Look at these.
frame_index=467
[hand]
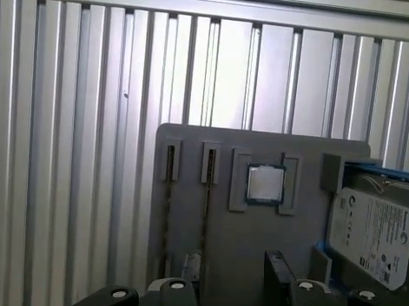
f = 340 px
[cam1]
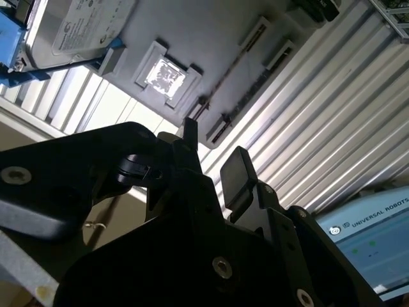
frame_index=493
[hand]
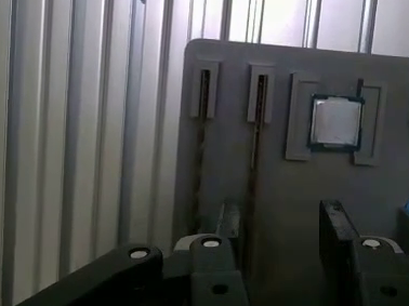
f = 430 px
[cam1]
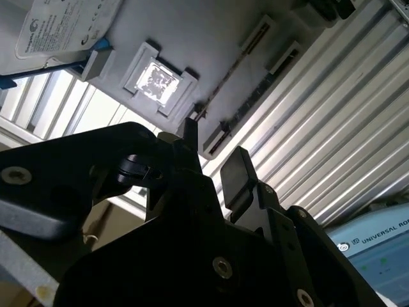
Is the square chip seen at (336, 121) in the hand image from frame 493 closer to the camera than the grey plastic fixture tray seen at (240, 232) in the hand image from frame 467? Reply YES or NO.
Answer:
YES
